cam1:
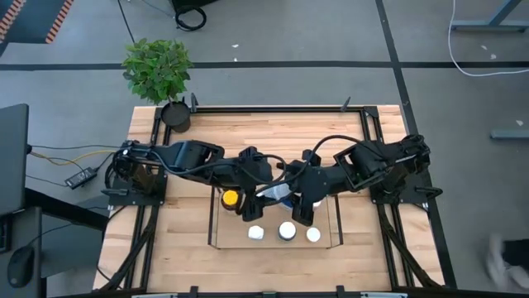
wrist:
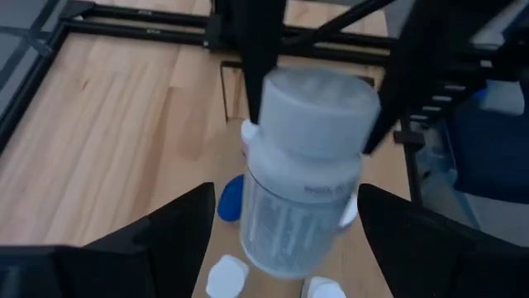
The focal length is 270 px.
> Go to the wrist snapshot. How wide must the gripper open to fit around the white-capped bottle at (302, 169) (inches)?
around 1.9 inches
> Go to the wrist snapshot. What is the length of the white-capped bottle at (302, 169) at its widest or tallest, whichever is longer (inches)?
around 4.1 inches
